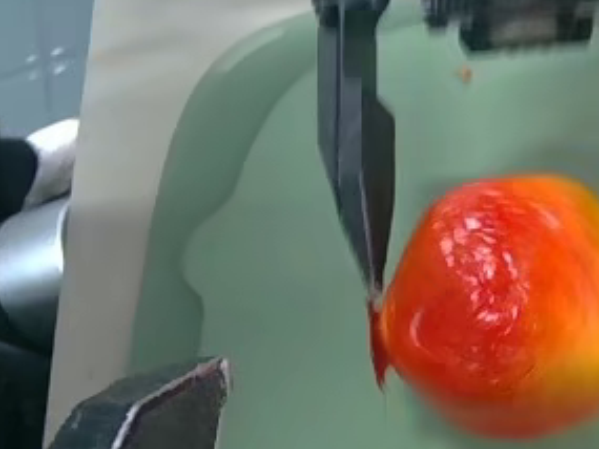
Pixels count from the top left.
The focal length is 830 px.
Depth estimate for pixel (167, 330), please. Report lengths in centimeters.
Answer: 26.0 centimeters
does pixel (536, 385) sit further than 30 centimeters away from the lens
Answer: no
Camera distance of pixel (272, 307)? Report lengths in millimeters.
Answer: 256 millimeters
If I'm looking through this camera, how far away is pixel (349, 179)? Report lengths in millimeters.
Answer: 206 millimeters
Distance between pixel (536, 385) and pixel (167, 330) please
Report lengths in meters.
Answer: 0.121 meters
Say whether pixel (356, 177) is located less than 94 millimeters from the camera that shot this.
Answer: no
